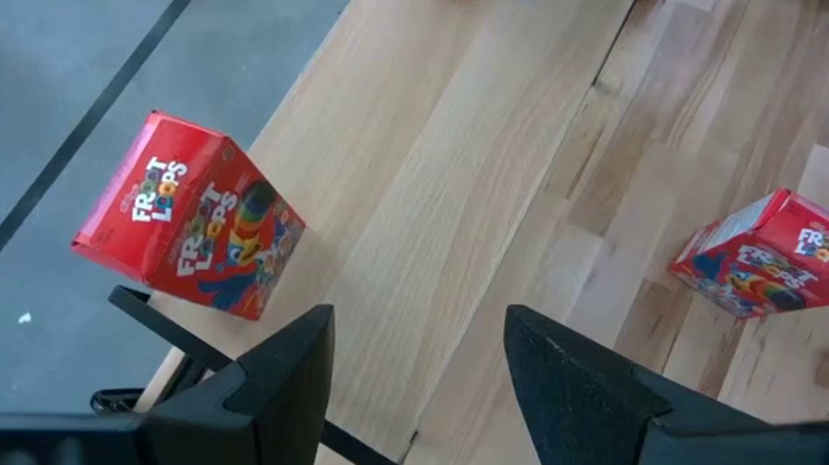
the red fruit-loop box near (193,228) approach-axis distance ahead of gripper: 9 centimetres
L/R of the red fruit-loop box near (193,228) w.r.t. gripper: left
